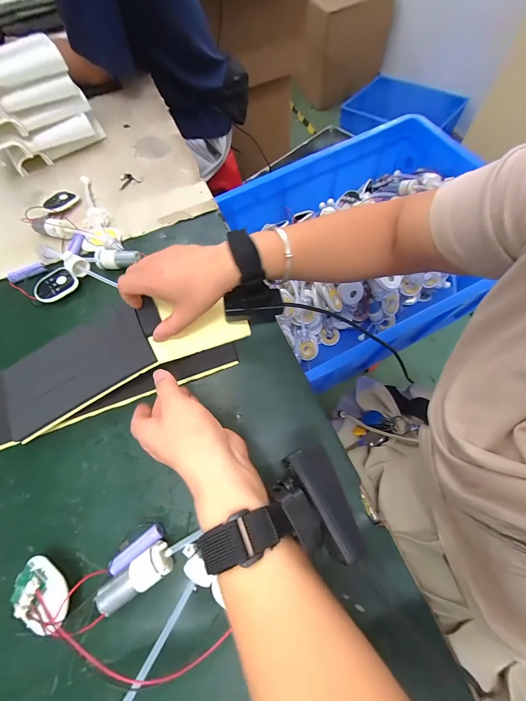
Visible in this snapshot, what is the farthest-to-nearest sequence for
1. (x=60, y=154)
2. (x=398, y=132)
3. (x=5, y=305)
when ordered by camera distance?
(x=398, y=132) → (x=60, y=154) → (x=5, y=305)

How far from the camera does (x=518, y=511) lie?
0.552 ft

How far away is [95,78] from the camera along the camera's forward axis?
57.6 centimetres

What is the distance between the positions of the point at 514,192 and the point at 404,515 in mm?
360

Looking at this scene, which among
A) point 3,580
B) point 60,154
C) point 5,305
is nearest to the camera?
point 3,580

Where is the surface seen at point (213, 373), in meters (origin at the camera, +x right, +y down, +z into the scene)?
(-0.061, 0.029, 0.323)

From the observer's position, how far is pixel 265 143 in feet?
3.977

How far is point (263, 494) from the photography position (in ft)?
0.601

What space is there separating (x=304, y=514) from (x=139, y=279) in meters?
0.236

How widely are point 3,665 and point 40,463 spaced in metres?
0.159

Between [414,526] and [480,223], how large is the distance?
1.124ft

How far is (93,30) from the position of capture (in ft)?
1.711

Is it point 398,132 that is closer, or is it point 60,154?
point 60,154

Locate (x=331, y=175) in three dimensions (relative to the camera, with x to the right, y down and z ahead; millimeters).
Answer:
(153, -392, 587)

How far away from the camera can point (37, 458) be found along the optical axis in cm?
29.3

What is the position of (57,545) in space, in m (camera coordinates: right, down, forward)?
(-0.204, 0.194, 0.260)

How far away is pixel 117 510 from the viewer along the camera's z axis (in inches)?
10.62

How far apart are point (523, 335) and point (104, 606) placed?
391 mm

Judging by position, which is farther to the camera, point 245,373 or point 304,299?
point 304,299

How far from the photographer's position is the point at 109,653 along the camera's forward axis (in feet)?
0.735

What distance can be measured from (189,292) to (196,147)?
2.604 ft

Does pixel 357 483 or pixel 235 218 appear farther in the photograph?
pixel 235 218

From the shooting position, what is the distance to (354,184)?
629 millimetres
